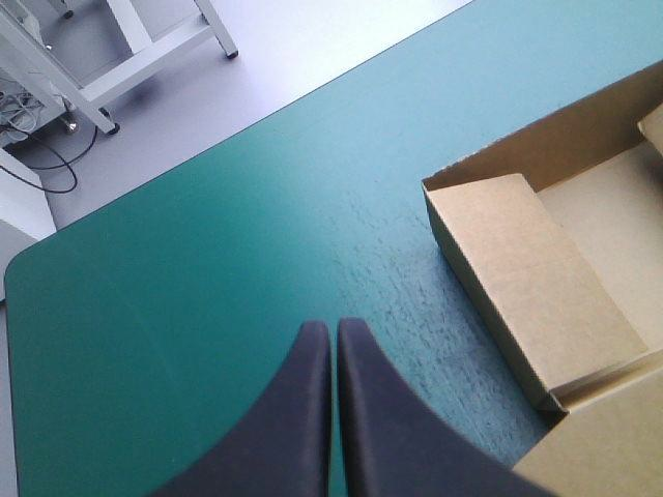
1. How much distance separates the camera from the spot at pixel (278, 455)?
6.7 cm
2. how far is the spot at pixel (580, 259) from the spot at pixel (464, 300) in real life
11.3 cm
3. How far do you reckon the spot at pixel (178, 57) is from the spot at pixel (278, 455)?
209.5 cm
4. Is the spot at pixel (356, 290) in front of the spot at pixel (178, 57), as seen from the camera?
yes
5. How far is the spot at pixel (109, 151) away from the spot at pixel (356, 290)?
174.2 cm
6. Between the spot at pixel (423, 459) and the spot at pixel (464, 300), which is further from where the shot was taken?
the spot at pixel (464, 300)
7. hey which is further back, the spot at pixel (109, 151) or the spot at pixel (580, 259)
the spot at pixel (109, 151)
